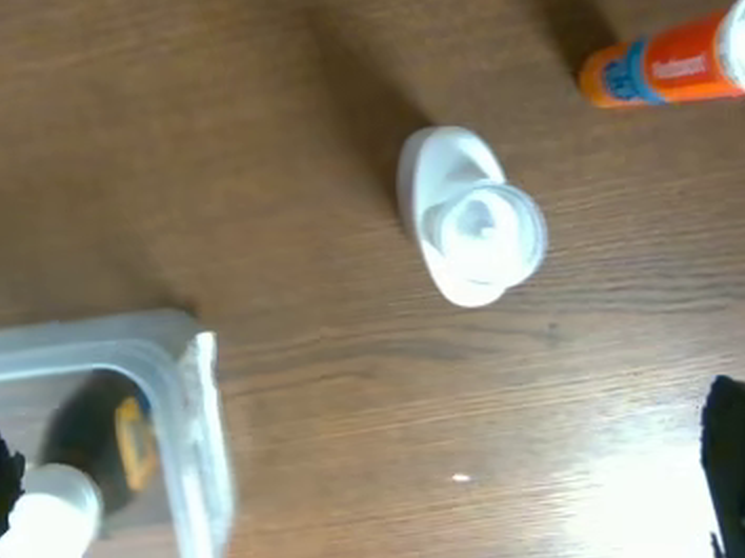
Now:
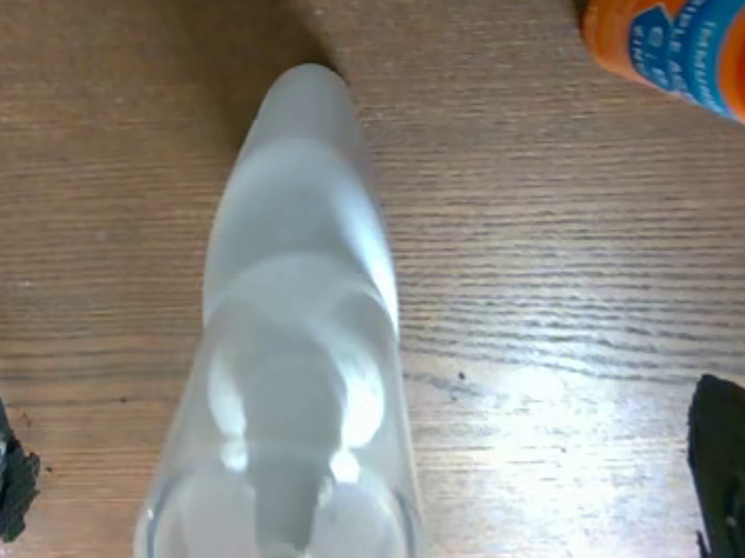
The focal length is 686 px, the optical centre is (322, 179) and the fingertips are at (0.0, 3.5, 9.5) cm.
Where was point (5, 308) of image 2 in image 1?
[245, 318]
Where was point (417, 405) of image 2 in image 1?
[526, 353]
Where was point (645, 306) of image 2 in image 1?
[665, 257]
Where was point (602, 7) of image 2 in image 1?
[588, 72]
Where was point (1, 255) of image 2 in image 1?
[243, 281]
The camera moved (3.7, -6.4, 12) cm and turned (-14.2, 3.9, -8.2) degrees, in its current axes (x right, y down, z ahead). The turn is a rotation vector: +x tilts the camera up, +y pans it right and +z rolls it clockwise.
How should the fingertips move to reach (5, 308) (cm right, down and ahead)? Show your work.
In image 1: (245, 318)
Lens distortion: small
Without the rotation = (245, 318) rotated by (14.2, -3.9, 8.2) degrees = (192, 132)
Parallax in x = 192 - 5 = 187 px
Pixels from centre = 192 - 322 = -130 px
Depth = (focal length · move right - pixels from centre · move ahead) / parallax = (686 · 3.7 - (-130) · 12) / 187 = (2538.2 - (-1560)) / 187 = 4098.2 / 187 = 21.9 cm
Right of the camera = (x - centre x) · depth / focal length = (5 - 322) · 21.9 / 686 = -10.1 cm
Down from the camera = (y - centre y) · depth / focal length = (308 - 179) · 21.9 / 686 = 4.1 cm
From the fingertips = (right, down, depth) - fingertips = (-10.1, 4.1, 21.9) - (0.0, 3.5, 9.5) = (-10.1, 0.6, 12.4) cm
Between the fingers? no
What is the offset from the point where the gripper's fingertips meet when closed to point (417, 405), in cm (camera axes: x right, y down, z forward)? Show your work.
In image 1: (526, 353)
Lens distortion: small
Without the rotation = (526, 353) rotated by (14.2, -3.9, 8.2) degrees = (456, 201)
Parallax in y = 201 - 405 = -204 px
Pixels from centre = 201 - 179 = 22 px
Depth = (focal length · move down - pixels from centre · move ahead) / parallax = (686 · (-6.4) - 22 · 12) / (-204) = (-4390.4 - 264) / (-204) = -4654.4 / (-204) = 22.8 cm
Right of the camera = (x - centre x) · depth / focal length = (417 - 322) · 22.8 / 686 = 3.2 cm
Down from the camera = (y - centre y) · depth / focal length = (405 - 179) · 22.8 / 686 = 7.5 cm
From the fingertips = (right, down, depth) - fingertips = (3.2, 7.5, 22.8) - (0.0, 3.5, 9.5) = (3.2, 4.0, 13.3) cm
Between the fingers? no
